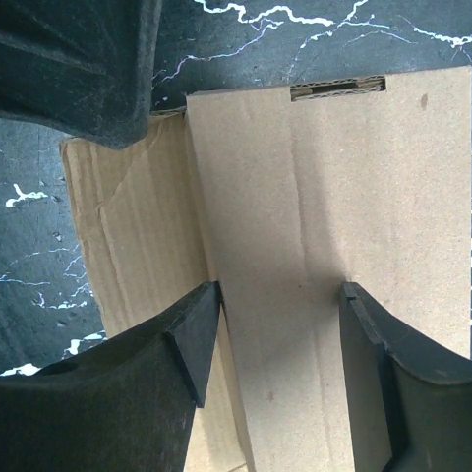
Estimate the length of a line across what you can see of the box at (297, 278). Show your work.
Actual size ~ 14.3 cm
Edges: (97, 298), (468, 262)
Size in the image = sqrt((468 - 97)**2 + (298 - 262)**2) = 373 px
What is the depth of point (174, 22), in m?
0.16
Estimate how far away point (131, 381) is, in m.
0.07
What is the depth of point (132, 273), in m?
0.17
